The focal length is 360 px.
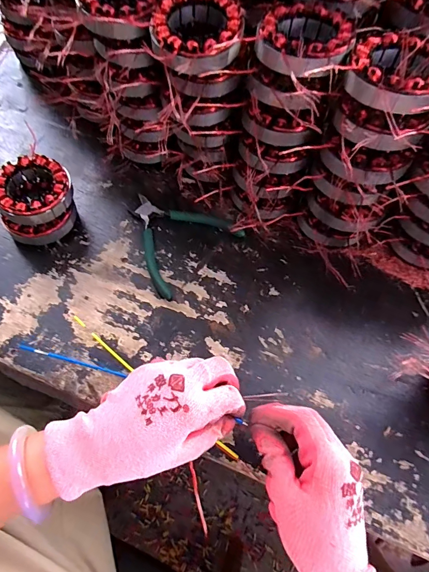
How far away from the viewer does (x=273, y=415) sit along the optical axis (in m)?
0.281

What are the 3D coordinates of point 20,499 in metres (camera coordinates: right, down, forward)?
(-0.135, 0.149, 0.230)

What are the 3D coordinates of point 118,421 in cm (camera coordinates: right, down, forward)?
(-6.9, 9.6, 24.4)

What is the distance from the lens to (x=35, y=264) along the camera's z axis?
1.386 ft

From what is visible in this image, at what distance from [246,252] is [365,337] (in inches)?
6.59

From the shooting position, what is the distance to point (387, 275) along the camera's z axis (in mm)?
447

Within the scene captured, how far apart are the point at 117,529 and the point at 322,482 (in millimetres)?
711

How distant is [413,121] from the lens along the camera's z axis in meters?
0.341

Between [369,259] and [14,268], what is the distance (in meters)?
0.432

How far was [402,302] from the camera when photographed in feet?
1.411

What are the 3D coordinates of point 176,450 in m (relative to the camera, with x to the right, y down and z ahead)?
(-0.028, 0.119, 0.251)

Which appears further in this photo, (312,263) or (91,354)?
(312,263)

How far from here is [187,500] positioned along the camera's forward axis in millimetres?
788

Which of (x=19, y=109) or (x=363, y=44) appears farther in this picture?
(x=19, y=109)

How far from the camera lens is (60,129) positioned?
1.782 feet

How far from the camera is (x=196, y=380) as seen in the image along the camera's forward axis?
0.266 m

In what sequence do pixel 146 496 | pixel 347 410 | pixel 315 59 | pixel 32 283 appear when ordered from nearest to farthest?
pixel 315 59, pixel 347 410, pixel 32 283, pixel 146 496

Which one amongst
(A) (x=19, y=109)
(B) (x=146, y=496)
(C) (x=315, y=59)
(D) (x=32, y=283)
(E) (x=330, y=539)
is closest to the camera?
(E) (x=330, y=539)

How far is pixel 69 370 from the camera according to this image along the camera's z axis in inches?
14.23

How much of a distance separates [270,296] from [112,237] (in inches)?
8.28

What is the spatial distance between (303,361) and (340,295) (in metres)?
0.095

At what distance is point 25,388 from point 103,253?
24.0 centimetres

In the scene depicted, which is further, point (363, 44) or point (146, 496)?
point (146, 496)
